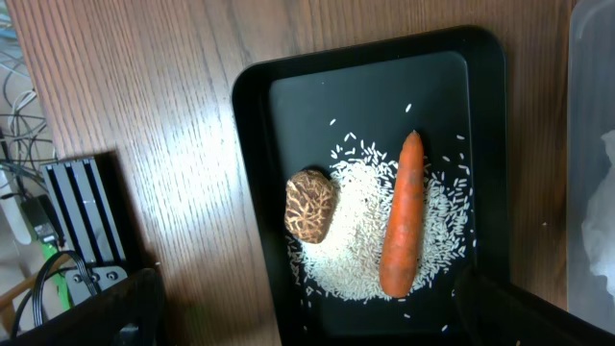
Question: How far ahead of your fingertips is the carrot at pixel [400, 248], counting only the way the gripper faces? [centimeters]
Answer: 12.7 cm

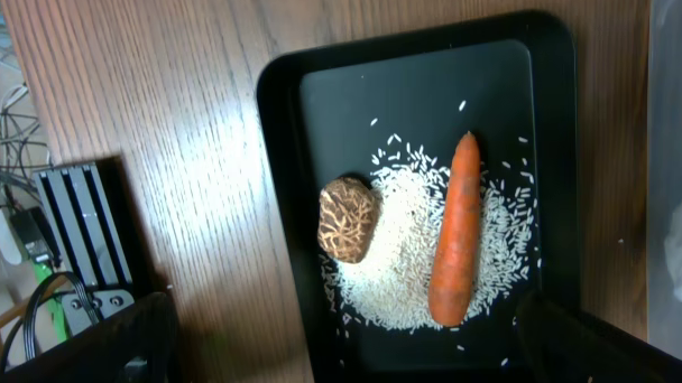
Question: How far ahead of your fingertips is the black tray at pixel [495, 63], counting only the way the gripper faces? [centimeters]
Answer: 17.7 cm

